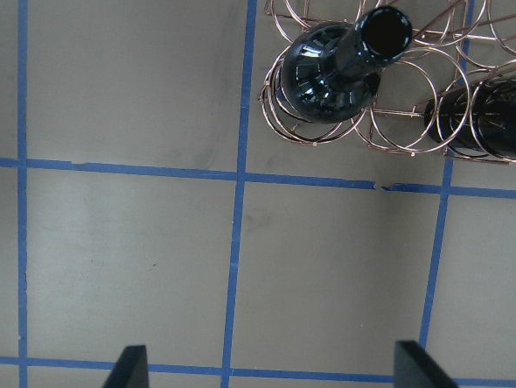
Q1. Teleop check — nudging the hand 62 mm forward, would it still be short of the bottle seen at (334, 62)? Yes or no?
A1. yes

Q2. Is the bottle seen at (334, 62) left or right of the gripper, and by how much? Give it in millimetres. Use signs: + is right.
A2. 47

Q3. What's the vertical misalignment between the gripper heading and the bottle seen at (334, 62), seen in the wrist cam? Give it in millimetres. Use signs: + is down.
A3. -136

